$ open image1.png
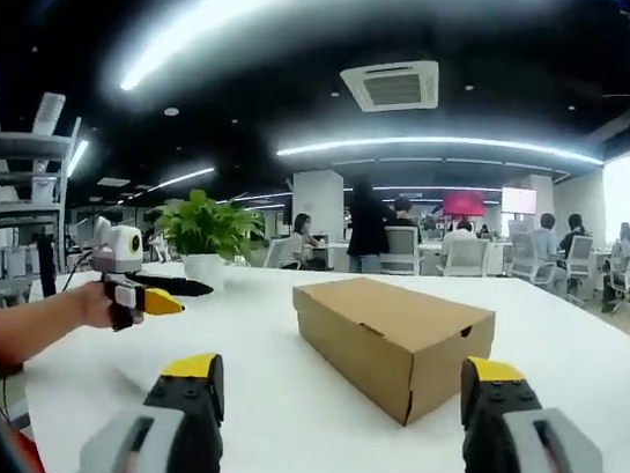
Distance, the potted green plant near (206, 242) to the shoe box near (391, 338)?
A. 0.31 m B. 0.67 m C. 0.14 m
B.
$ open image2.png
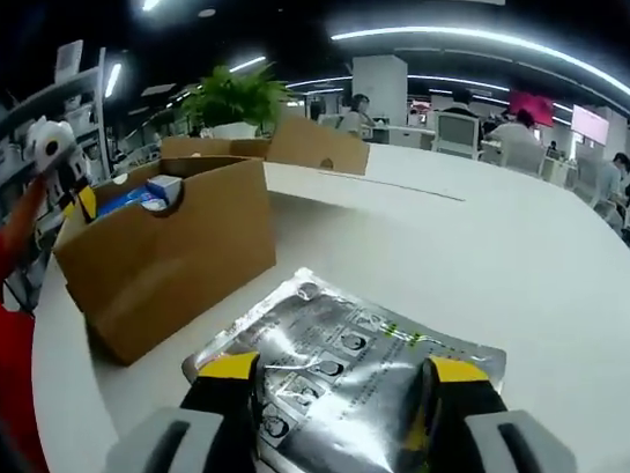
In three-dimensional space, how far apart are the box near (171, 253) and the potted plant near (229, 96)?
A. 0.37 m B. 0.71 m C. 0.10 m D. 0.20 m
B.
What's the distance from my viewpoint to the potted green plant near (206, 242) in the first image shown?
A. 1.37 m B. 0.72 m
B.
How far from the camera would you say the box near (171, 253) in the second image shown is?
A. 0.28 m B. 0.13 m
B.
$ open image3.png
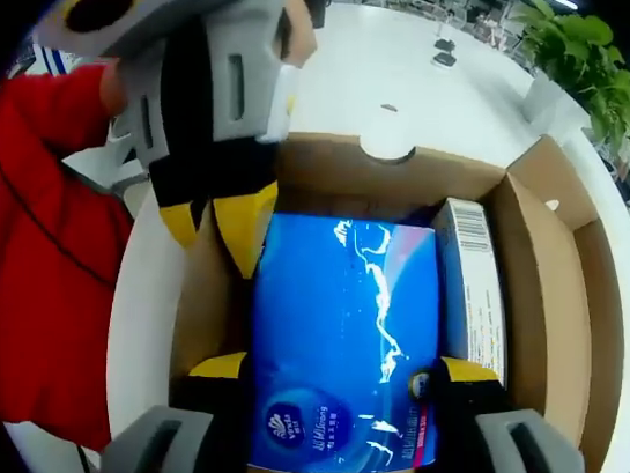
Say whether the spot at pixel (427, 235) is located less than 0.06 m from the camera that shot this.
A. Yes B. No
B.
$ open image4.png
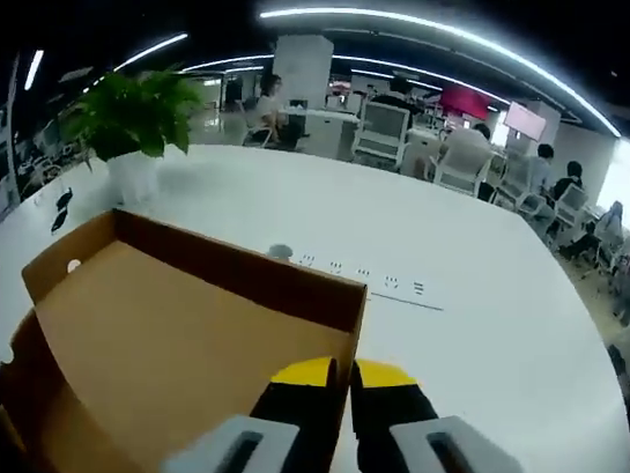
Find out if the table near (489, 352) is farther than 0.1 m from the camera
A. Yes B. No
A.
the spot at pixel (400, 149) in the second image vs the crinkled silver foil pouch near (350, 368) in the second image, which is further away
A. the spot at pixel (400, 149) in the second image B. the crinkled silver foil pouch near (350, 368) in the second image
A.
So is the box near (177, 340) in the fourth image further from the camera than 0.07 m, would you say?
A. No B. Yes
B.
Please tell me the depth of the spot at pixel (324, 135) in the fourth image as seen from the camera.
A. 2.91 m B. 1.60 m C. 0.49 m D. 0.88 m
A.
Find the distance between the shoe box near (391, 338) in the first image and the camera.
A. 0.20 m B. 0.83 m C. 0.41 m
A.
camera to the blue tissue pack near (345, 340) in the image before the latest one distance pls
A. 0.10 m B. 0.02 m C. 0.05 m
A.
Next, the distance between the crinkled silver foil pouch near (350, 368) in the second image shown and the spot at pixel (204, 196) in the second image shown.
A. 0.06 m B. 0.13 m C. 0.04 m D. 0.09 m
B.
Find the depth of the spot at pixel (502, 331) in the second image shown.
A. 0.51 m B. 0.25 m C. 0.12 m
C.
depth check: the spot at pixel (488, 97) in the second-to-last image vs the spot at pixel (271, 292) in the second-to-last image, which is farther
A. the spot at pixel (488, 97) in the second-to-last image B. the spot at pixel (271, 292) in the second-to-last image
A.
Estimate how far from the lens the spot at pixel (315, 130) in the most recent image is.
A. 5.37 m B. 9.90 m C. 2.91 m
C.
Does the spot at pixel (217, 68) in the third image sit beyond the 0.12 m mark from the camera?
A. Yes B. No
B.
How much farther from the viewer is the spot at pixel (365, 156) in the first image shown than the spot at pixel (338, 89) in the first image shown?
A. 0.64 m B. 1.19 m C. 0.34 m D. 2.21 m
D.
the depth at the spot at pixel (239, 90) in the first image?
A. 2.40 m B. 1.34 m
A.
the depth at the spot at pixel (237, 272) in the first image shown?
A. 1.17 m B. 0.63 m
A.
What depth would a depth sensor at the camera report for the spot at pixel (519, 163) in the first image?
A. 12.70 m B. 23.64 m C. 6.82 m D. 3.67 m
D.
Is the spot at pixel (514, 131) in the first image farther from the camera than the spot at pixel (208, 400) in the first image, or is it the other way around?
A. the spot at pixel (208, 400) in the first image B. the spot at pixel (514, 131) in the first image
B.
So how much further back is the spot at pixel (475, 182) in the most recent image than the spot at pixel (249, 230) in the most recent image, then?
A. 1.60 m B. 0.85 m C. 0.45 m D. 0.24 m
A.
